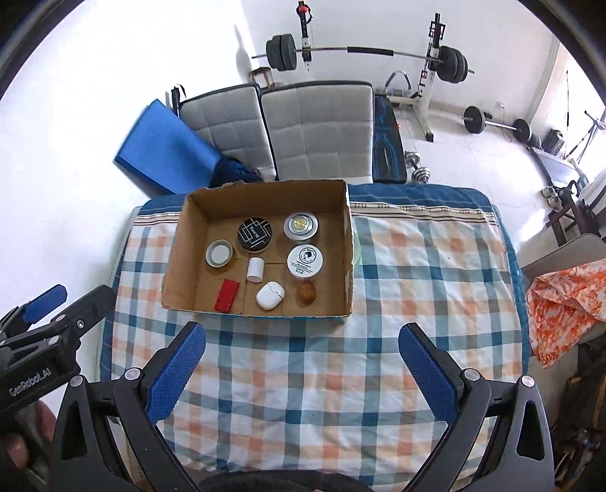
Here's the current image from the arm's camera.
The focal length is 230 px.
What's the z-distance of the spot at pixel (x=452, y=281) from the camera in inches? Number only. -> 16.3
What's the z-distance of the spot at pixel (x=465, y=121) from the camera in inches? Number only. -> 60.3
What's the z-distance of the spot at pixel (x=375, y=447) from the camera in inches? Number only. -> 12.1
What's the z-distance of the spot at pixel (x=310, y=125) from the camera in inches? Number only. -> 28.9
